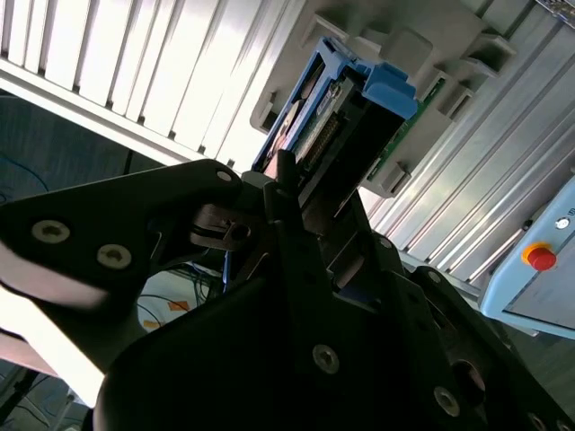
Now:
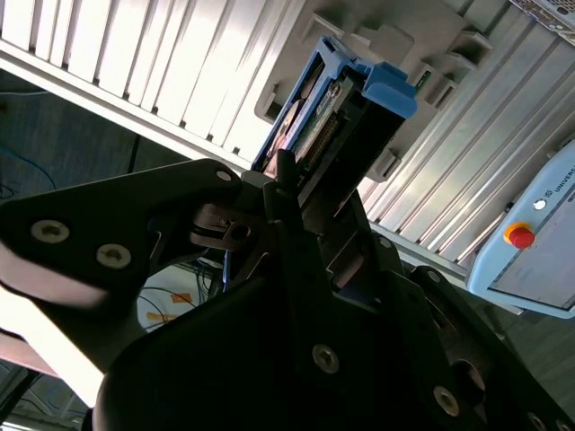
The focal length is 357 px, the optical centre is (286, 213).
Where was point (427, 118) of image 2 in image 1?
[439, 130]
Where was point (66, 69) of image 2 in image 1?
[42, 75]
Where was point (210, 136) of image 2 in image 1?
[202, 147]
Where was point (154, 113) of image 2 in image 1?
[141, 123]
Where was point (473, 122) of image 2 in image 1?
[490, 133]
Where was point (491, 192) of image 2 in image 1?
[509, 207]
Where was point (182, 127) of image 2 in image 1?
[172, 138]
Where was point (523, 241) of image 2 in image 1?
[543, 263]
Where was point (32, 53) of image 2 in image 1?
[5, 58]
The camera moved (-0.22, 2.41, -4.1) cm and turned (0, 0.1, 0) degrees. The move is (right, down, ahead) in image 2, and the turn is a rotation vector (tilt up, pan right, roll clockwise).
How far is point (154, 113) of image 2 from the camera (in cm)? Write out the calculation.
Match in image 1: (141, 123)
Lens distortion: small
Corrected for the turn = (141, 123) rotated by (0, -0.1, 0) degrees = (140, 123)
Parallax in x = 140 - 154 = -14 px
Pixels from centre = 140 - 286 = -146 px
Depth = (focal length · move right - pixels from centre · move ahead) / parallax = (357 · (-0.22) - (-146) · (-4.1)) / (-14) = (-78.54 - 598.6) / (-14) = -677.14 / (-14) = 48.4 cm
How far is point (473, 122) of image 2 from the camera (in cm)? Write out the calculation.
Match in image 1: (490, 133)
Lens distortion: small
Corrected for the turn = (490, 133) rotated by (0, -0.1, 0) degrees = (489, 133)
Parallax in x = 489 - 473 = 16 px
Pixels from centre = 489 - 286 = 203 px
Depth = (focal length · move right - pixels from centre · move ahead) / parallax = (357 · (-0.22) - 203 · (-4.1)) / 16 = (-78.54 - (-832.3)) / 16 = 753.76 / 16 = 47.1 cm
